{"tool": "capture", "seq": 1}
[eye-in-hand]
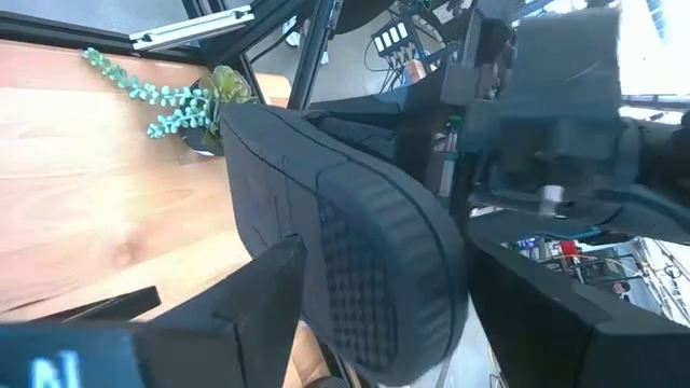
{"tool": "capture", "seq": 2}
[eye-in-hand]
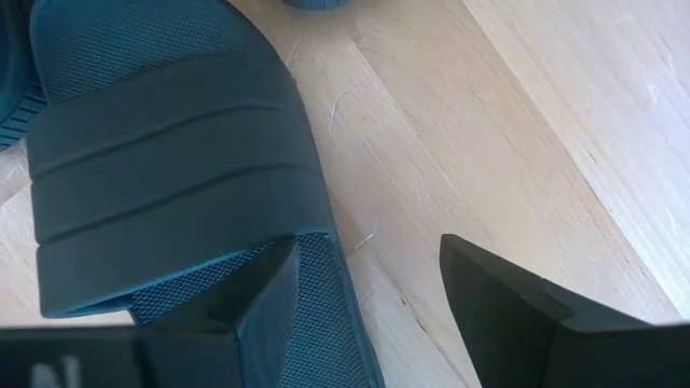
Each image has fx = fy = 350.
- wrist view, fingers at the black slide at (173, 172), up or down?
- up
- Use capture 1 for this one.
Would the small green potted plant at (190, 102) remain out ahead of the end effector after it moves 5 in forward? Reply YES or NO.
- YES
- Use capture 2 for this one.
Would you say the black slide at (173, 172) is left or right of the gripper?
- left
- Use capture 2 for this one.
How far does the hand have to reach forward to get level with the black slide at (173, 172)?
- around 0.7 in
